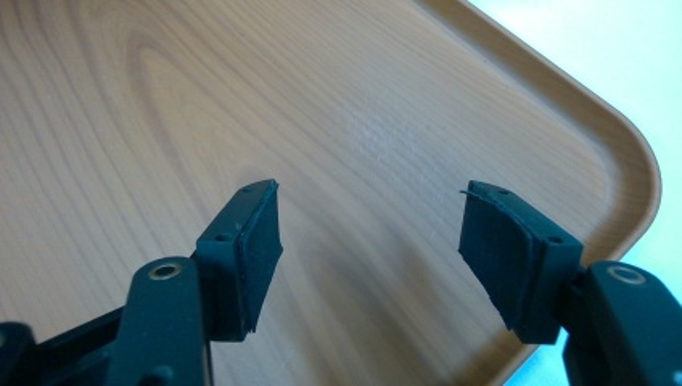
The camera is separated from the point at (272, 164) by 0.153 metres.
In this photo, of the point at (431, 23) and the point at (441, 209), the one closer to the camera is the point at (441, 209).
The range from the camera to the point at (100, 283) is 0.143 metres.
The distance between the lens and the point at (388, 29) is 0.169 metres.
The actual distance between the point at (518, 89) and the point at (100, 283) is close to 0.197 metres.
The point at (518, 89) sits 0.154 metres from the camera.
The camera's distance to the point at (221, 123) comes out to 0.160 metres.
